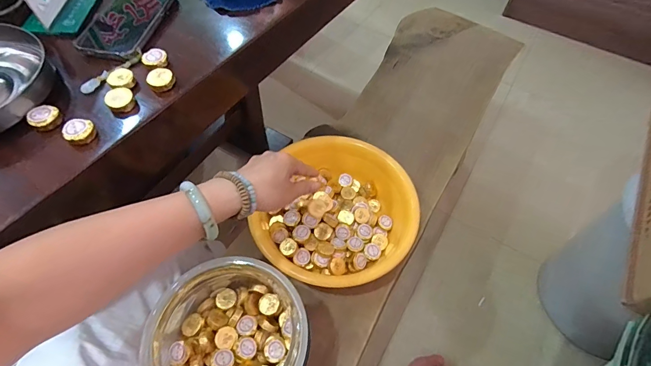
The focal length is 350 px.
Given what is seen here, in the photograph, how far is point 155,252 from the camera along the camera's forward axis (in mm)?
325

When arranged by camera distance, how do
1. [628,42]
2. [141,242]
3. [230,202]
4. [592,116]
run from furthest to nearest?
1. [628,42]
2. [592,116]
3. [230,202]
4. [141,242]

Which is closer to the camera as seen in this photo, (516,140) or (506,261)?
(506,261)

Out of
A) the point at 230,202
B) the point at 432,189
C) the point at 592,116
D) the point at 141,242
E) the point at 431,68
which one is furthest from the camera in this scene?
the point at 592,116

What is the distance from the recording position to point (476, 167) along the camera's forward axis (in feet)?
4.373

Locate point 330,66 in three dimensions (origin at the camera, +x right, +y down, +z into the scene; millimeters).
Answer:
(23, -523, 1559)

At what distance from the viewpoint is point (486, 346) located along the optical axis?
97.6 centimetres

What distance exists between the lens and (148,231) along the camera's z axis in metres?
0.315

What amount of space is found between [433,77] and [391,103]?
0.161m

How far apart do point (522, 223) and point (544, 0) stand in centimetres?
127.9

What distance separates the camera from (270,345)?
1.565ft

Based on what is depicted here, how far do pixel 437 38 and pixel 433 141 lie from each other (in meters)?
0.399

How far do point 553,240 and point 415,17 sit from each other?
0.840 metres

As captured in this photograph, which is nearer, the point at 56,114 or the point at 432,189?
the point at 56,114

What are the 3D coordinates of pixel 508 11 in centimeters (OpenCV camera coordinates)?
(95.9, -89.7, 181.1)

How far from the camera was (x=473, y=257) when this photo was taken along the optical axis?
1.078m

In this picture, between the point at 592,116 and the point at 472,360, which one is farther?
the point at 592,116

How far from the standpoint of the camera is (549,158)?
129.9 centimetres

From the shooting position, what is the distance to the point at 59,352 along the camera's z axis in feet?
1.378

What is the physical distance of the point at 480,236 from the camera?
1098mm

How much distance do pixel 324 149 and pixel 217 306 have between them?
1.098 ft

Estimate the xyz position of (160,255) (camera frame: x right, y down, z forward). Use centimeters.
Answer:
(-15.8, 6.9, 33.2)

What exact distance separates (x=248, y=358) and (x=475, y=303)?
30.94 inches
